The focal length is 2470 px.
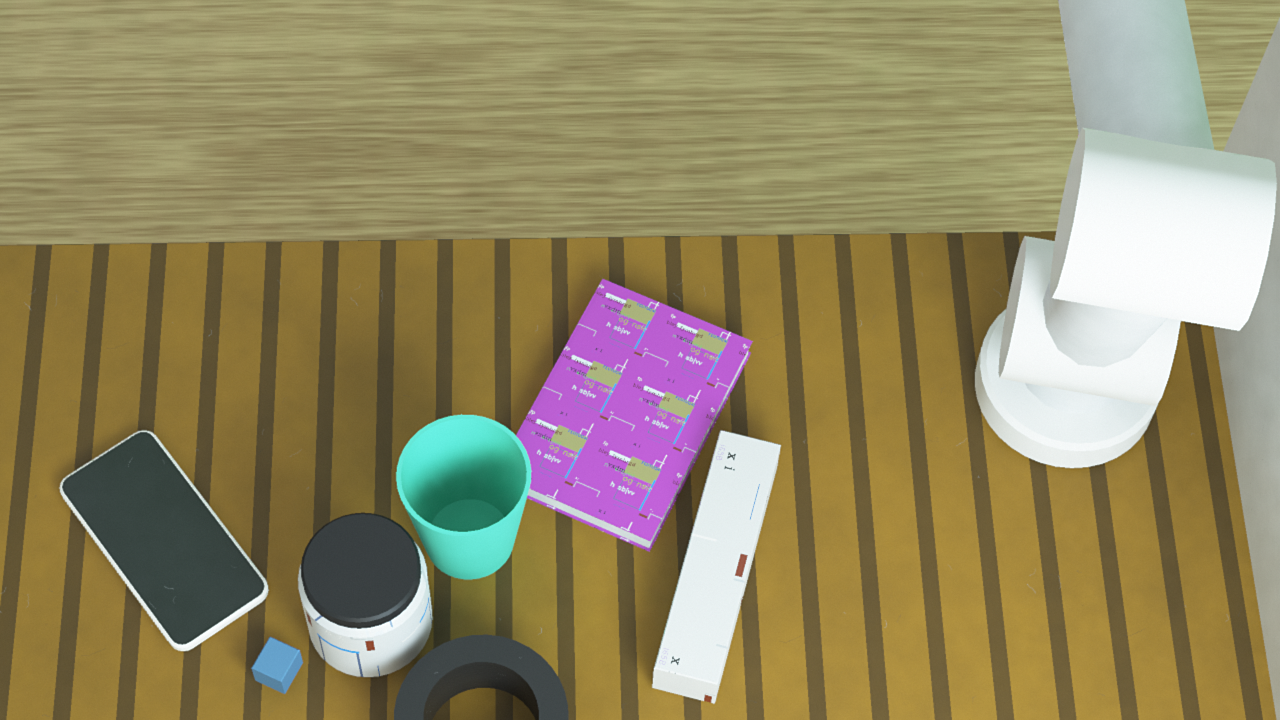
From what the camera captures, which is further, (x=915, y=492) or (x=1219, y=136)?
(x=1219, y=136)

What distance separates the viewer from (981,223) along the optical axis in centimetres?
270.3

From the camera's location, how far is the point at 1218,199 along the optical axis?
138.2 centimetres

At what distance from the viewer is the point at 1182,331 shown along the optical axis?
1828 millimetres

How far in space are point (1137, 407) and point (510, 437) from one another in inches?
17.80

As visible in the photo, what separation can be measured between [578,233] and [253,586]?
104.3 cm

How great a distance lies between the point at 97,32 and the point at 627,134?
614 millimetres

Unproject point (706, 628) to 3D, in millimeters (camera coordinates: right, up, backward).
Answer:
(45, -181, -1666)

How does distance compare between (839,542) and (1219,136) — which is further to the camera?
(1219,136)

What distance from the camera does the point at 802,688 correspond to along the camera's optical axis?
66.42 inches

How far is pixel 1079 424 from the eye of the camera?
1.749 m

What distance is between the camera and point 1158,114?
1.434m

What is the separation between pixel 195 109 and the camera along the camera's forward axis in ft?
9.017

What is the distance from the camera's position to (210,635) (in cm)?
169.2

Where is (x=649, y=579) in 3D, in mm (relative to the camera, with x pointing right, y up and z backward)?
(7, -153, -1723)

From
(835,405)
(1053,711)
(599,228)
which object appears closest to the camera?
(1053,711)

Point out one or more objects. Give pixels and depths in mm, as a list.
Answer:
- box (716, 567): 1687 mm
- cup (465, 492): 1737 mm

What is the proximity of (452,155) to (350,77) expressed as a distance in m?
0.156
